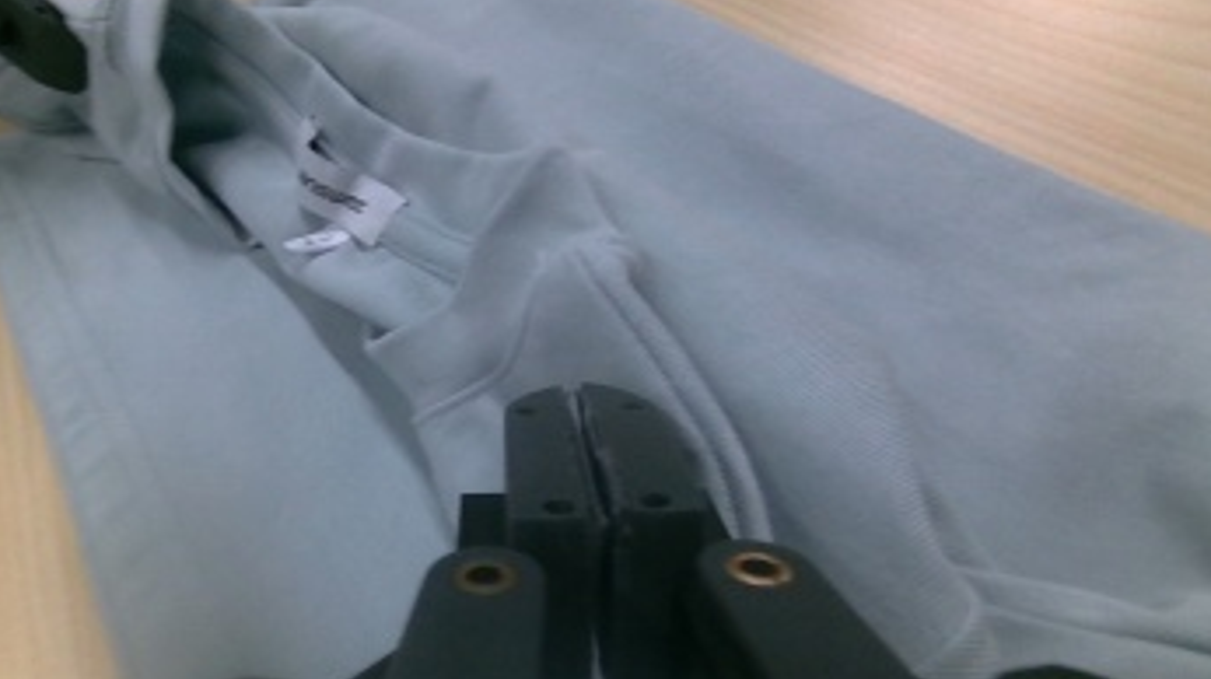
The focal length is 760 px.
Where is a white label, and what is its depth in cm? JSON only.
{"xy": [344, 197], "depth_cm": 20.3}
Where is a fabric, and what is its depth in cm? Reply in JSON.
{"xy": [932, 344], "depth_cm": 15.6}
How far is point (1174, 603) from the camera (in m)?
0.095
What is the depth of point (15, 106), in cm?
26.6
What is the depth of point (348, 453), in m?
0.168
